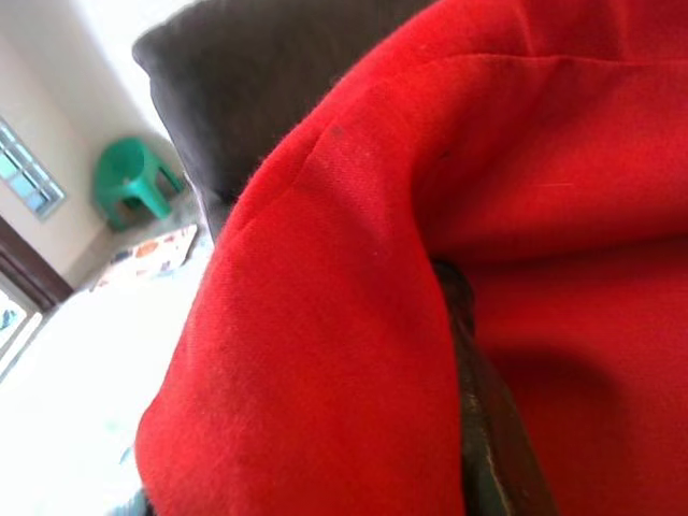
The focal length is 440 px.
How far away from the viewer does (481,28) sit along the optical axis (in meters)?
0.078

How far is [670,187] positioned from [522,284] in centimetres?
3.2

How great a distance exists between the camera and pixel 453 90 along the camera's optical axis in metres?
0.070

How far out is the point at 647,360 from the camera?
77mm

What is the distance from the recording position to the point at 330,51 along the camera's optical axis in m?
0.438

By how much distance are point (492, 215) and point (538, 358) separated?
0.029 metres

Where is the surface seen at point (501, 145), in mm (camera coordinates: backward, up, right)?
(-82, 21, 29)

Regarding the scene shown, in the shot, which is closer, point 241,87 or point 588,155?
point 588,155

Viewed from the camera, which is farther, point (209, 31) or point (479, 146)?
point (209, 31)

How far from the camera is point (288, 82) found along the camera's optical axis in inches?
17.88

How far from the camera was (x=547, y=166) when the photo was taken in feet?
0.276

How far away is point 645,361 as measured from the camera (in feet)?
0.253

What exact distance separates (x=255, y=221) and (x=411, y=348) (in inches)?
1.12

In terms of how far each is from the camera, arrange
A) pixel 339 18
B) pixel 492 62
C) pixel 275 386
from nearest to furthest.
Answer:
pixel 275 386, pixel 492 62, pixel 339 18

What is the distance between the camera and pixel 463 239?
87mm

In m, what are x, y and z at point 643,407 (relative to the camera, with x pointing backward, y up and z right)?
(-0.072, -0.025, 0.050)

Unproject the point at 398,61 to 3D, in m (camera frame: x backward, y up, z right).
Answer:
(-0.075, 0.033, 0.009)

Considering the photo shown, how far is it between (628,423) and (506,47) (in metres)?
0.068

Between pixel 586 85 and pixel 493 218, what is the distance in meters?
0.030

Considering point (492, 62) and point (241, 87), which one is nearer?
point (492, 62)

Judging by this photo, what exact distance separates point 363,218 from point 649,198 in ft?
0.180

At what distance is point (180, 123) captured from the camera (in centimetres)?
49.7

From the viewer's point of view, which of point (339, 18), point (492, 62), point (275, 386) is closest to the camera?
point (275, 386)
